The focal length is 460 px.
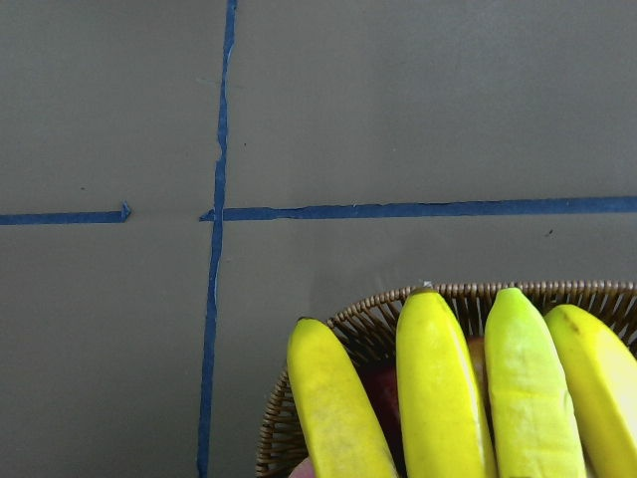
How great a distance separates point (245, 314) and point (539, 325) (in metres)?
0.211

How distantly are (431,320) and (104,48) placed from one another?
394 mm

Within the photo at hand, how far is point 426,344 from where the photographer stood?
0.225 m

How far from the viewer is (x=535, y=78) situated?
311mm

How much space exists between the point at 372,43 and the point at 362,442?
0.278 meters

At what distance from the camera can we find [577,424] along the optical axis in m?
0.213

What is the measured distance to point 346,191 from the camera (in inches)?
13.46

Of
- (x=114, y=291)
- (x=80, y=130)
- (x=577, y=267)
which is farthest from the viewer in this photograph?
(x=80, y=130)

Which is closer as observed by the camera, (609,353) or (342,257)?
(609,353)

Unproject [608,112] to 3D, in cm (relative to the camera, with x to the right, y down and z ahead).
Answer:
(18.6, -8.1, 29.5)

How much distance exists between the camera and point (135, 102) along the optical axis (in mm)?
412

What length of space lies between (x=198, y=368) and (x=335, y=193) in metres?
0.175

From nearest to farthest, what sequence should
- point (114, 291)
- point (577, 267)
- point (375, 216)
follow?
1. point (577, 267)
2. point (375, 216)
3. point (114, 291)

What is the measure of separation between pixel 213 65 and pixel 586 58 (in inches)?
11.12

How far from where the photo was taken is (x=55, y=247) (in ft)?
1.383

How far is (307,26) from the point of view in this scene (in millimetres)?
369

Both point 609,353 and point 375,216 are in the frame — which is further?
point 375,216

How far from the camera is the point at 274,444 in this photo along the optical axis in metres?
0.300

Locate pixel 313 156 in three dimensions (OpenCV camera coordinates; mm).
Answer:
(-5, -62, 353)

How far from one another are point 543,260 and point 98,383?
0.362 metres

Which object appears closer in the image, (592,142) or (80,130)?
(592,142)

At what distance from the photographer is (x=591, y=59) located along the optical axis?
30.2 centimetres

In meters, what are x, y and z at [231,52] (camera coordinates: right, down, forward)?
(-0.074, -0.156, 0.388)
